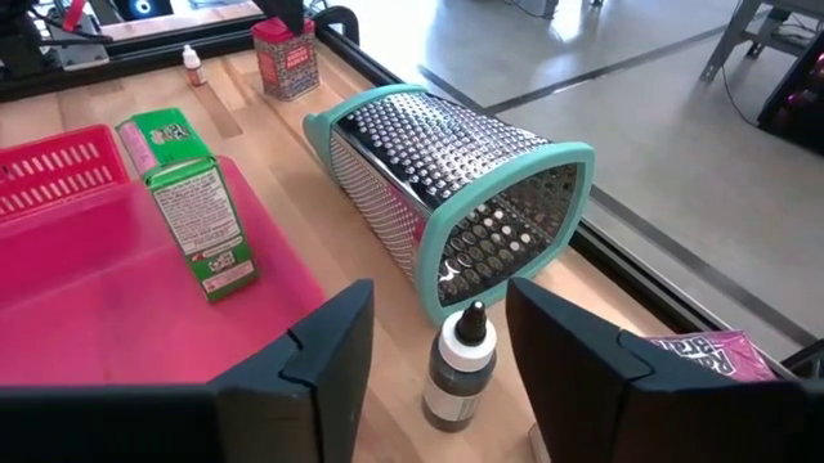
> Is the small bottle at (x=458, y=373) rightward of where the gripper currently is?
yes
